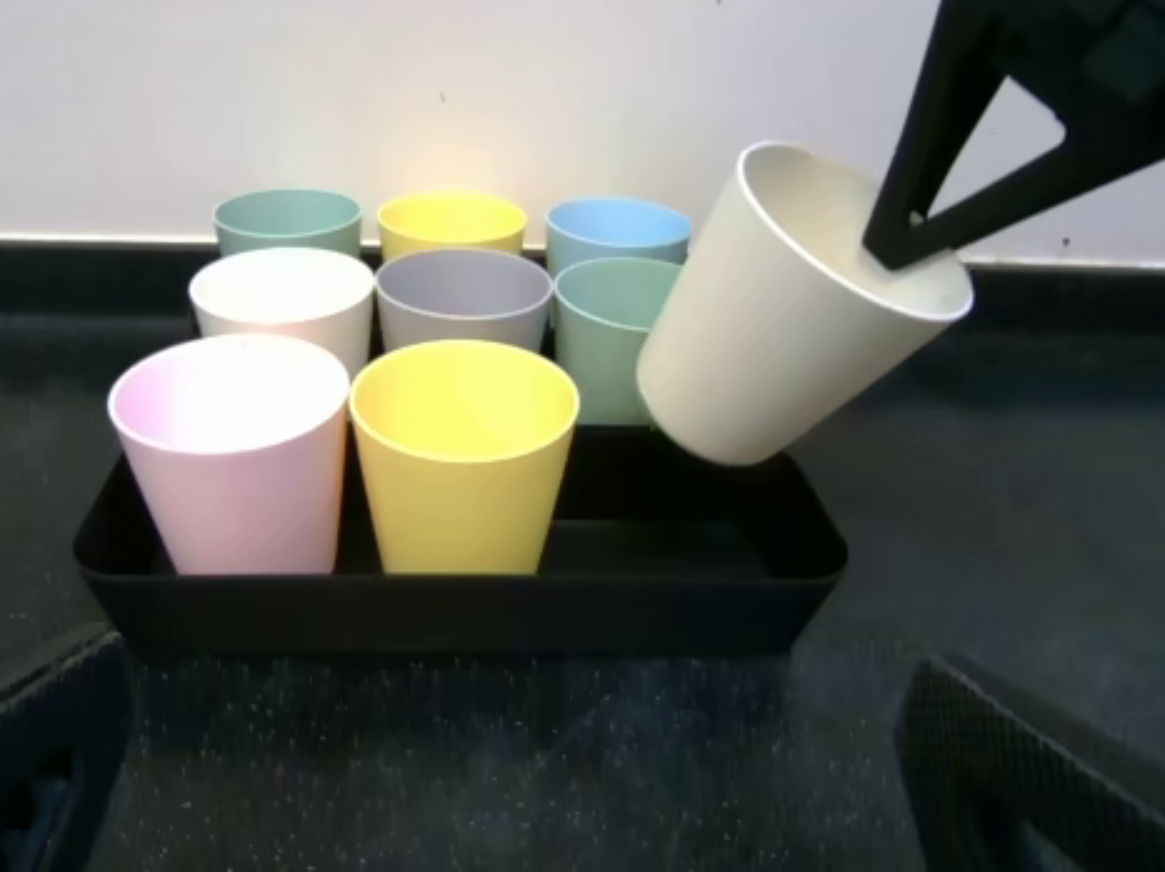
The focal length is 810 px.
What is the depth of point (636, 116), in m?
0.442
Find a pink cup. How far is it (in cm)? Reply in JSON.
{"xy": [226, 406], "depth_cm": 28.6}
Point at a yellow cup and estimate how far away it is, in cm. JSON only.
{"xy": [466, 403], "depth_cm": 29.7}
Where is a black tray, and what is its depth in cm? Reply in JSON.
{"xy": [658, 585], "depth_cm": 25.9}
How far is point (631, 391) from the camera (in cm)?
31.9
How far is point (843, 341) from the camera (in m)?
0.215
